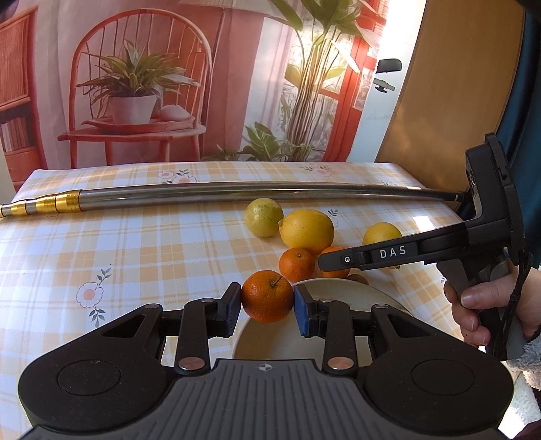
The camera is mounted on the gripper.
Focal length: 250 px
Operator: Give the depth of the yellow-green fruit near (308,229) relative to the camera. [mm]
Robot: 270 millimeters
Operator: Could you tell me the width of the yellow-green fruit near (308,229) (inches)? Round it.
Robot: 2 inches
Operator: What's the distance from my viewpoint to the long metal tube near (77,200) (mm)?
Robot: 264 millimeters
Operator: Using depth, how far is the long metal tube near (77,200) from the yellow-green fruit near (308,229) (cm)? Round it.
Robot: 30 centimeters
